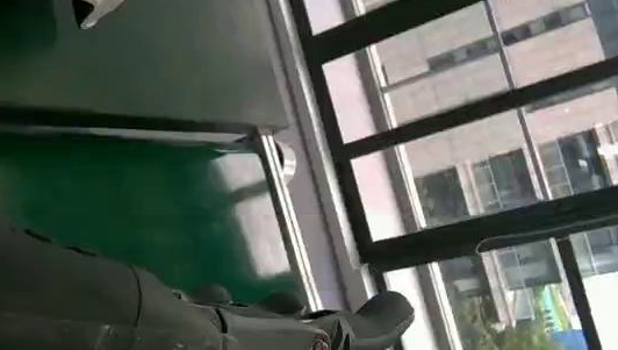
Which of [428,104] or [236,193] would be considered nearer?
[236,193]

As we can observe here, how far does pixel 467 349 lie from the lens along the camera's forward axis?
2.47 metres

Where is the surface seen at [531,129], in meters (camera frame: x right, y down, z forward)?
(1.006, -0.205, 2.330)

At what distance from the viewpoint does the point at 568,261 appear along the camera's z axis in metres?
2.26

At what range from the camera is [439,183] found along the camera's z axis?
248.7cm

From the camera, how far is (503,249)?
2.38m

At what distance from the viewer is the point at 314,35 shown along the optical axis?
101.23 inches

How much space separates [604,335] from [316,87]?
1.76 meters

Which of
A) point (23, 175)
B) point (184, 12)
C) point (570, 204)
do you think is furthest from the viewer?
point (570, 204)

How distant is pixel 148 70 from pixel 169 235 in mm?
181

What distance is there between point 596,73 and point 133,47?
223.7 cm

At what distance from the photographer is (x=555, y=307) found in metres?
2.31

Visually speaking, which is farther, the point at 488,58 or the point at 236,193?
the point at 488,58

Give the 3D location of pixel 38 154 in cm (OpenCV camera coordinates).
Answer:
(-23.9, -1.9, 43.3)

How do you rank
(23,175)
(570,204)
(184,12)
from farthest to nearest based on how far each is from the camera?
(570,204) → (184,12) → (23,175)

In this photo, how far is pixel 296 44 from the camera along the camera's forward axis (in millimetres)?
2522

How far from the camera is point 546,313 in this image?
7.610 ft

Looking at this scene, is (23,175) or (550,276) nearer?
(23,175)

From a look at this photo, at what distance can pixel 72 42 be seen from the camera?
41.3cm

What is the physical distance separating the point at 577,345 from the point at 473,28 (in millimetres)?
1514

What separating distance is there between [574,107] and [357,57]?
1.02 m

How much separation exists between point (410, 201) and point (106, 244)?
217.6cm

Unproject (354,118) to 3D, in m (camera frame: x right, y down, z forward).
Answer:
(0.232, -0.293, 2.619)
